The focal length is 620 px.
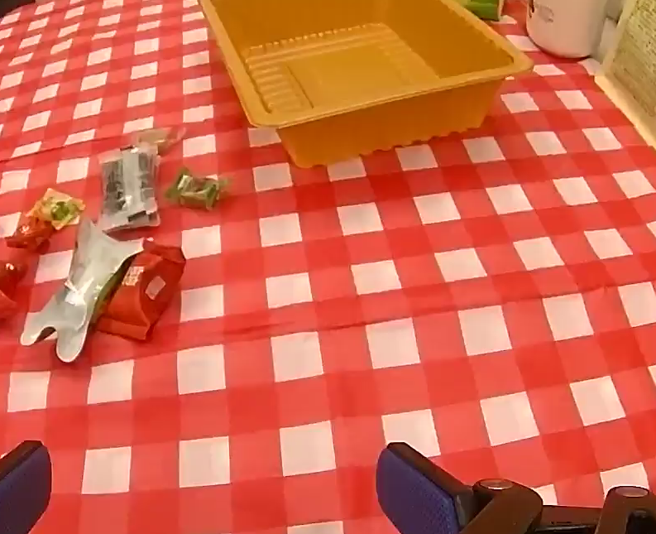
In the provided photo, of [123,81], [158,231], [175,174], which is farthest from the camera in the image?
[123,81]

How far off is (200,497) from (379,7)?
1.726 ft

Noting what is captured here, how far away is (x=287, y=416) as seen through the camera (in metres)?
0.33

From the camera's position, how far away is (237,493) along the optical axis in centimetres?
30.0

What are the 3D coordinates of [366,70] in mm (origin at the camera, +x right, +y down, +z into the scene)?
(41, -184, 564)

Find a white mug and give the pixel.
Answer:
(565,4)

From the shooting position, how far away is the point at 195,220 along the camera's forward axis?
1.443 feet

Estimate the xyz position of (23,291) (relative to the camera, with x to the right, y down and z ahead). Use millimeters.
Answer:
(-216, 16, 403)

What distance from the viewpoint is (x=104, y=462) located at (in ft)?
1.03

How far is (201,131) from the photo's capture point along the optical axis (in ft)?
1.68

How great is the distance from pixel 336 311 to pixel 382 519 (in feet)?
0.43

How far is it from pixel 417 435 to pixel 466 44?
337 mm

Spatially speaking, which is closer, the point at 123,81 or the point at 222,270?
the point at 222,270

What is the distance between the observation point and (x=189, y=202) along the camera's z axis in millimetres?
447

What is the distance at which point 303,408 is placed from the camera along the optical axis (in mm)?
331

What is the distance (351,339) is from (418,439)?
0.235ft

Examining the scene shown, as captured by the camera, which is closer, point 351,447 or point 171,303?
point 351,447

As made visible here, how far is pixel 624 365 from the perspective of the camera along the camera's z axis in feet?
1.11
